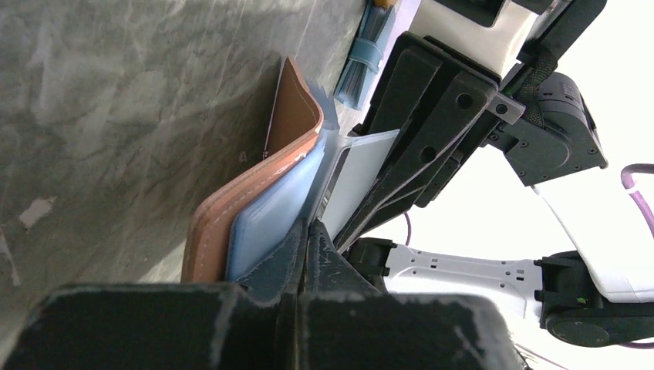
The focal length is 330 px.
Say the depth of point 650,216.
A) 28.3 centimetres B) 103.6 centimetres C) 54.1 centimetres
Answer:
A
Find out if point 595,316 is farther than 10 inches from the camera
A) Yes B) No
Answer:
A
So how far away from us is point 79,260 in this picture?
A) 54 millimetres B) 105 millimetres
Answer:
B
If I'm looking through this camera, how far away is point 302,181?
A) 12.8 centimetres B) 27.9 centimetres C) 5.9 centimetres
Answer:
A
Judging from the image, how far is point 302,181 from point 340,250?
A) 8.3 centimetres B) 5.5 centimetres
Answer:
A
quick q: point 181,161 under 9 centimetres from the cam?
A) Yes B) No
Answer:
B
